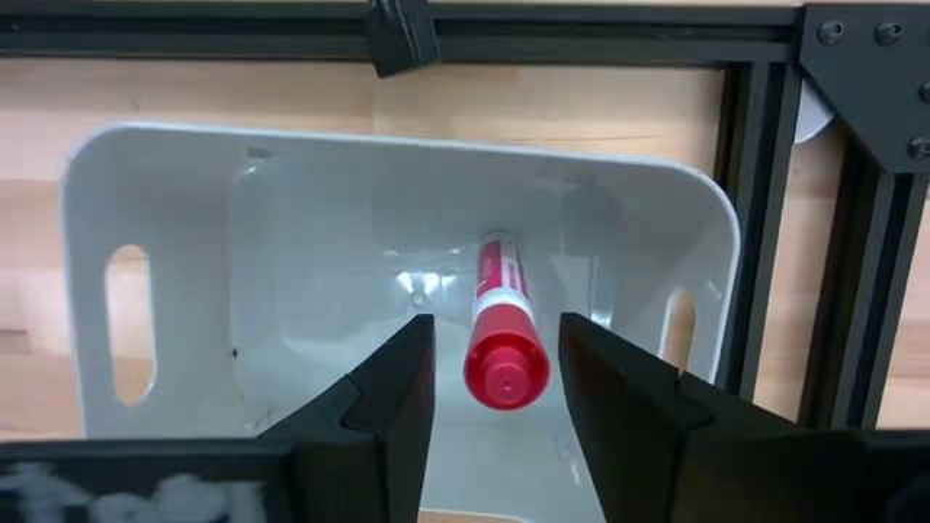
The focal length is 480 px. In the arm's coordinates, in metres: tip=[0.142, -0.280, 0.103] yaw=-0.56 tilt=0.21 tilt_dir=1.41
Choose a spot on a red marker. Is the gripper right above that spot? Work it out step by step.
Red marker: pixel (502, 311)
Spot straight below the gripper: (508, 339)
Offset right in the picture ≈ -0.001 m
Offset up in the picture ≈ 0.005 m
Picture right, in the arm's axes = (cos(yaw), sin(yaw)) = (cos(-0.56), sin(-0.56)) = (0.847, -0.531)
Picture up, in the arm's axes = (-sin(yaw), cos(yaw)) = (0.531, 0.847)
Move = offset right × picture right + offset up × picture up = -0.001 × (0.847, -0.531) + 0.005 × (0.531, 0.847) = (0.002, 0.005) m
New position = tip + move = (0.142, -0.280) + (0.002, 0.005) = (0.144, -0.275) m
Distance to move = √(0.002² + 0.005²) = 0.005 m
Lined up (within 0.02 m)? 0.005 < 0.02, so yes
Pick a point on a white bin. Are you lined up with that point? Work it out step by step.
White bin: pixel (176, 191)
Spot straight below the gripper: (508, 339)
Offset right in the picture ≈ -0.124 m
Offset up in the picture ≈ 0.032 m
Picture right, in the arm's axes = (cos(yaw), sin(yaw)) = (cos(-0.56), sin(-0.56)) = (0.847, -0.531)
Picture up, in the arm's axes = (-sin(yaw), cos(yaw)) = (0.531, 0.847)
Move = offset right × picture right + offset up × picture up = -0.124 × (0.847, -0.531) + 0.032 × (0.531, 0.847) = (-0.088, 0.093) m
New position = tip + move = (0.142, -0.280) + (-0.088, 0.093) = (0.054, -0.187) m
Distance to move = √((-0.088)² + 0.093²) = 0.128 m
Lined up (within 0.02 m)? 0.128 ≥ 0.02, so no
